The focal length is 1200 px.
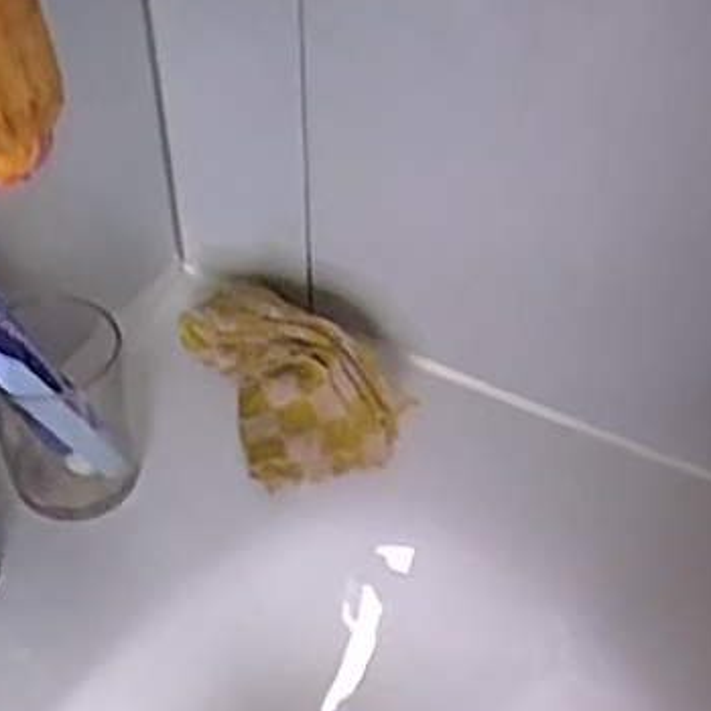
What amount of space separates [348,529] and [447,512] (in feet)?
0.186

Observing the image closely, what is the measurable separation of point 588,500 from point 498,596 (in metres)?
0.072

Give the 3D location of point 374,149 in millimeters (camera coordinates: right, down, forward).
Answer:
(11, -114, 677)

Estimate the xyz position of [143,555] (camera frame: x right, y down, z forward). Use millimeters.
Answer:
(-110, 104, 620)

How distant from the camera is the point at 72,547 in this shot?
0.609m

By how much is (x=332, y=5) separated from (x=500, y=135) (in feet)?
0.388

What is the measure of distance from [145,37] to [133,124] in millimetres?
59

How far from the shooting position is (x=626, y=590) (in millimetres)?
644

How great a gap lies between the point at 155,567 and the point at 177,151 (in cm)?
24.7

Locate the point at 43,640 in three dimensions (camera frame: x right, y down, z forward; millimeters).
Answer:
(-158, 145, 604)

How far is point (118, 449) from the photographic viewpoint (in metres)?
0.632

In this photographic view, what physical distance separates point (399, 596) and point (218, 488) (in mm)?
117

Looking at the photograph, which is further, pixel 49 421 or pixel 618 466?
pixel 618 466

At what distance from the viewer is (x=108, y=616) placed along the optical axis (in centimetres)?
61.5

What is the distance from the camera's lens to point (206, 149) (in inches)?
27.87

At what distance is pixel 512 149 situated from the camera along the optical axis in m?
0.666

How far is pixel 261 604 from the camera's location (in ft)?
2.095

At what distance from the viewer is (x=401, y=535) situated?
658 mm

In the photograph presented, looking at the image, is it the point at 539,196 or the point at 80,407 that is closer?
the point at 80,407

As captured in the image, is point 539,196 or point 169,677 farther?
point 539,196

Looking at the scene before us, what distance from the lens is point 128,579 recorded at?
61.8cm
